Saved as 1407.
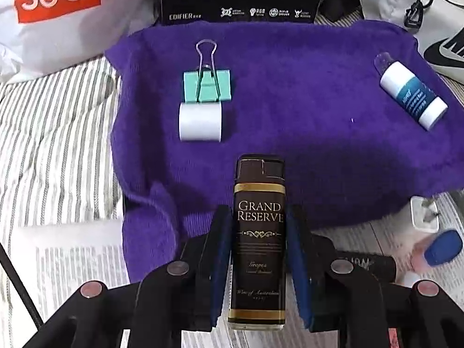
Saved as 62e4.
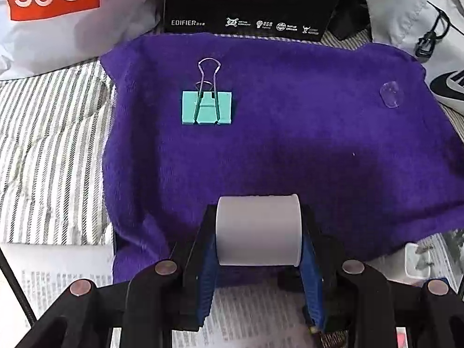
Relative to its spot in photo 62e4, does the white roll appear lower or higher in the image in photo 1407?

Higher

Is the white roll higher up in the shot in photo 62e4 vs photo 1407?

No

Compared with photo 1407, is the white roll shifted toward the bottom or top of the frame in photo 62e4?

Bottom

